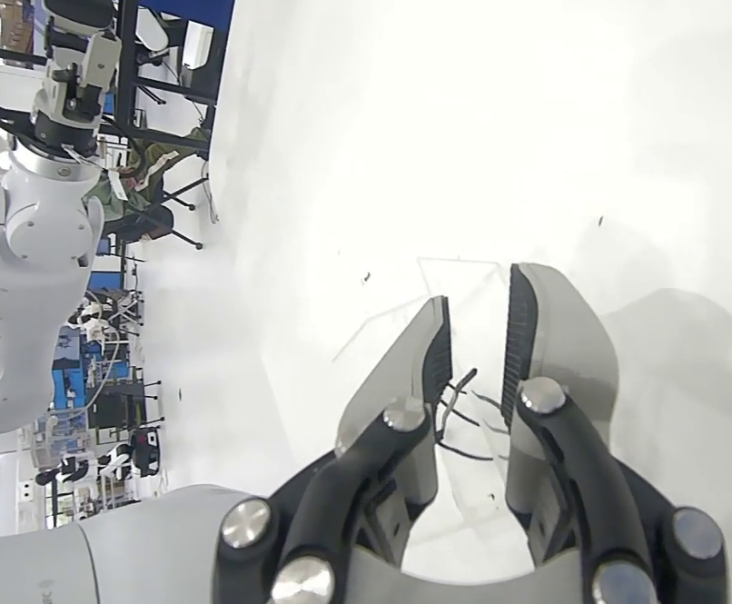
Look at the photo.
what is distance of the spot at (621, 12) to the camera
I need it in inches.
Roughly 4.8 in
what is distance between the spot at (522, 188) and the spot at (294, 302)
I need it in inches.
Roughly 10.0 in
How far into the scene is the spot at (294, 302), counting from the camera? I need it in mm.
Roughly 380 mm
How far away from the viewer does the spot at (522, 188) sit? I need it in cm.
Roughly 16.5 cm
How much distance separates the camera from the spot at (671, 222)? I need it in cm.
Roughly 10.9 cm
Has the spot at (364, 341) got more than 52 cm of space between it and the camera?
No
